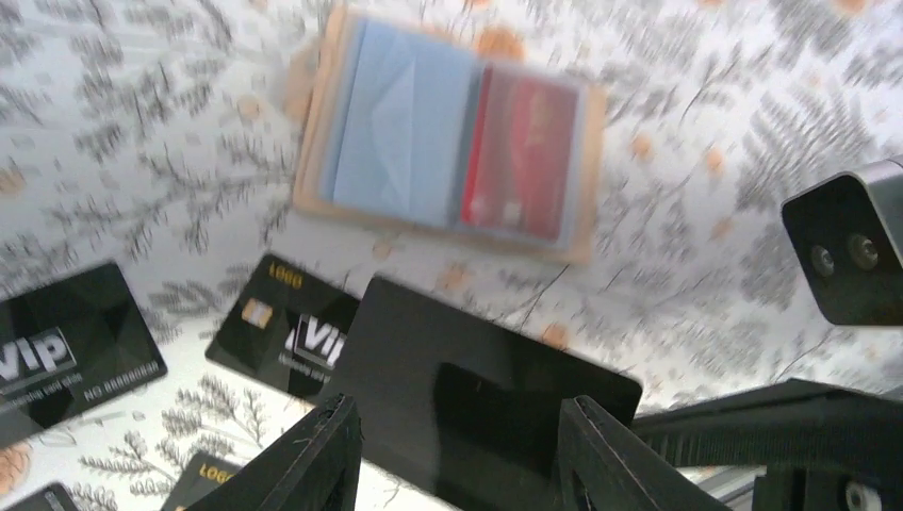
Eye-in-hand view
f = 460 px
If the gripper has to get closer to the red card at (x=524, y=154), which way should it move vertically in the image, down or up?
Options: up | down
Answer: up
In the camera view, which horizontal direction from the gripper is the red card at (x=524, y=154) in?
Options: left | right
Answer: right
Looking at the card holder at (x=447, y=139), would the plain black card at (x=479, y=395) have to come closer to the camera or go farther from it to end up there?
Options: farther | closer
Answer: farther
Does moving the plain black card at (x=479, y=395) to where the red card at (x=524, y=154) is mean moving it farther from the camera or closer to the camera?
Options: closer | farther
Answer: farther
Judging by the image, which way, down or up, should the red card at (x=524, y=154) go to reach the plain black card at (x=479, y=395)?
Options: down | up
Answer: down
